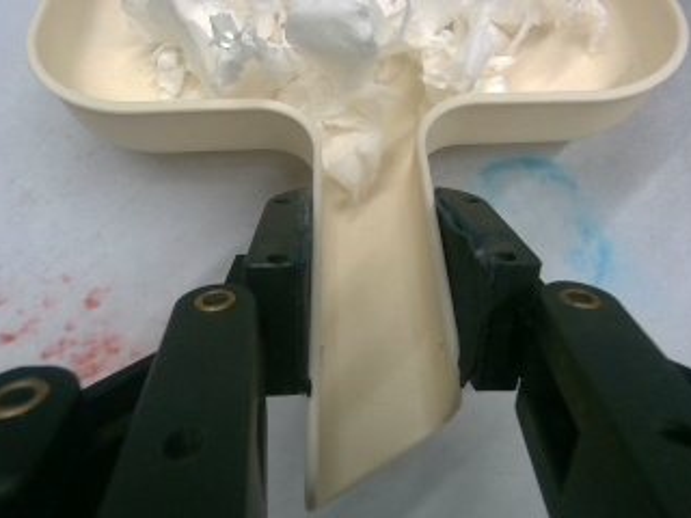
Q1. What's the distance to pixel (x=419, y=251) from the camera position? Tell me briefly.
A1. The camera sees pixel (x=419, y=251) at a depth of 4.1 in.

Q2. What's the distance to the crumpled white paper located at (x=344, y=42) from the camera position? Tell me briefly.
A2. The camera sees the crumpled white paper located at (x=344, y=42) at a depth of 4.0 in.

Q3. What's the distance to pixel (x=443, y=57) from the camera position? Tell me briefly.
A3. The camera sees pixel (x=443, y=57) at a depth of 4.3 in.

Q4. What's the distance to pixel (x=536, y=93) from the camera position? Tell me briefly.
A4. The camera sees pixel (x=536, y=93) at a depth of 4.0 in.

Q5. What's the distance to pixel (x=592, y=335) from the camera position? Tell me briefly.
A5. The camera sees pixel (x=592, y=335) at a depth of 2.6 in.

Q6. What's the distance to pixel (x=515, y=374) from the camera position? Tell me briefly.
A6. The camera sees pixel (x=515, y=374) at a depth of 3.2 in.

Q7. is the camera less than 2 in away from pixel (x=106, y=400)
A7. no

